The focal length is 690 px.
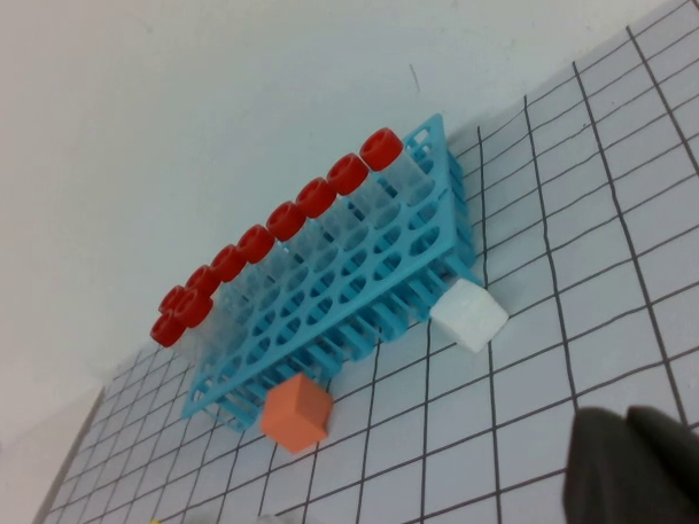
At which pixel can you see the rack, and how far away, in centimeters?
[346, 291], 47.1 centimeters

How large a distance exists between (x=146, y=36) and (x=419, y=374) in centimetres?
37.0

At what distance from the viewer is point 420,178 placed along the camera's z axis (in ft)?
1.573

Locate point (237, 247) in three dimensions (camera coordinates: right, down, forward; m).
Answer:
(-0.086, -0.011, 0.526)

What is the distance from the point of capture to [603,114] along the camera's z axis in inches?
18.98

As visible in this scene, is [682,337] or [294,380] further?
[294,380]

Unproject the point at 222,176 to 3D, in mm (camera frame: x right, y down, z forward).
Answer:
(-123, -83, 665)

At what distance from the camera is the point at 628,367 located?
33.4cm

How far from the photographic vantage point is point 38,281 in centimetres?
80.2

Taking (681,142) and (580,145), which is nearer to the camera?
(681,142)

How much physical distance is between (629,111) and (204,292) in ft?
1.075

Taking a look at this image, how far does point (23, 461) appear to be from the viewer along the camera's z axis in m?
0.946

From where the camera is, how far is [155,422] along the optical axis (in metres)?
0.678

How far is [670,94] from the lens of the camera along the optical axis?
1.461ft

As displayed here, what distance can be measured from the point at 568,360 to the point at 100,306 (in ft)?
2.001

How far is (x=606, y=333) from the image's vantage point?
1.169 feet

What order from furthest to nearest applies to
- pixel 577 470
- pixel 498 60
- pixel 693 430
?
1. pixel 498 60
2. pixel 693 430
3. pixel 577 470

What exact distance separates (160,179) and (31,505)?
0.439 meters
